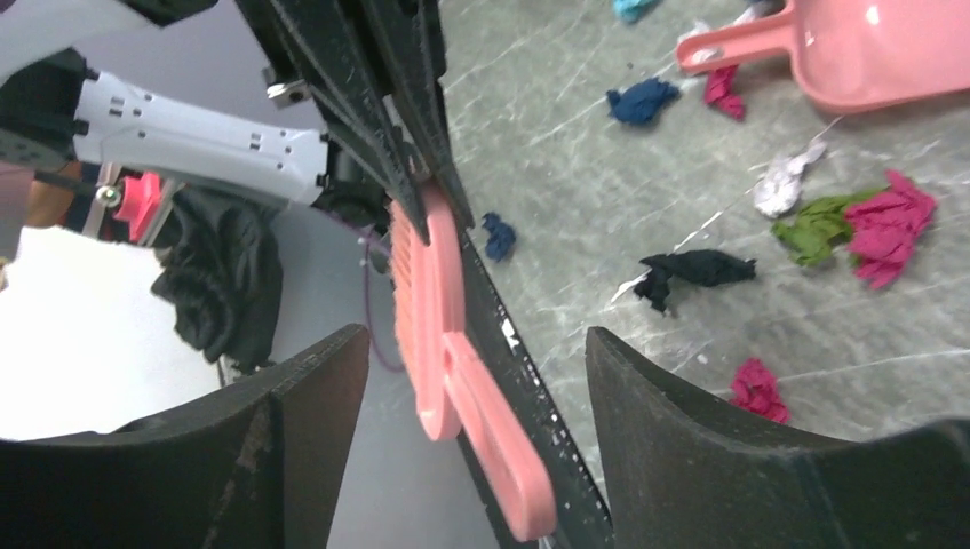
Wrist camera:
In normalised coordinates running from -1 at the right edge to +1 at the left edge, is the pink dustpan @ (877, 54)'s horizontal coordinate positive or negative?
negative
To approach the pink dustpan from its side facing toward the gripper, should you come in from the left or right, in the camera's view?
left
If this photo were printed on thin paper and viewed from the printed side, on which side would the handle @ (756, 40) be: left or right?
right
